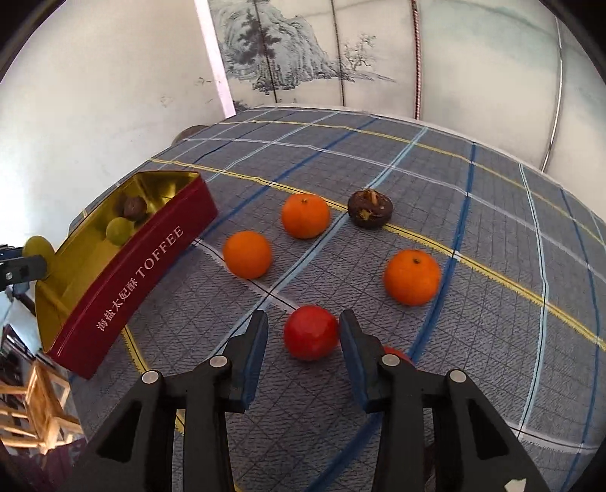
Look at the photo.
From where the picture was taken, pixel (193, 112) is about 141.5 cm away.
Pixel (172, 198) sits 18.2 cm from the camera.
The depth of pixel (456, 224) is 18.4 cm.
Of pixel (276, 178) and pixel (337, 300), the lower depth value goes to pixel (337, 300).
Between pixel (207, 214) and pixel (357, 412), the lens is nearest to pixel (357, 412).
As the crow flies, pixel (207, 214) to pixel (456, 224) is 24.5 cm.
